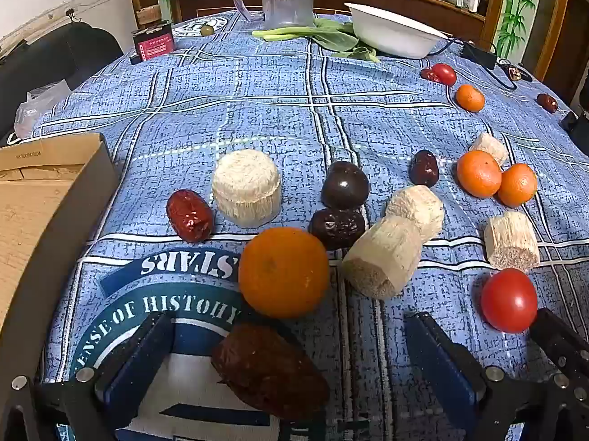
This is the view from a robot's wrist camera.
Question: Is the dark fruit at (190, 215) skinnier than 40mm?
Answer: yes

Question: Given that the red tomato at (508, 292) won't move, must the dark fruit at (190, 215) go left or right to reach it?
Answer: right

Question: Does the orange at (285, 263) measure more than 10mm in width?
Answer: yes

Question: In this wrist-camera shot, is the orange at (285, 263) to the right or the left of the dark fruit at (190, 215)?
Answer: right

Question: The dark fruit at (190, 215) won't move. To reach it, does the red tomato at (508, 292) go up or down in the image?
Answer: up

